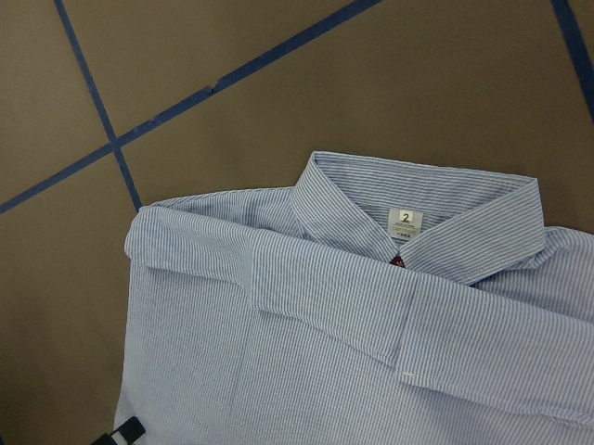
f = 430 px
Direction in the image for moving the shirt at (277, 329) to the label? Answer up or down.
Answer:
up
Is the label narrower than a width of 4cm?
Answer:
Yes.
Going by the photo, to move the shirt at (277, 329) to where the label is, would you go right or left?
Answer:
right
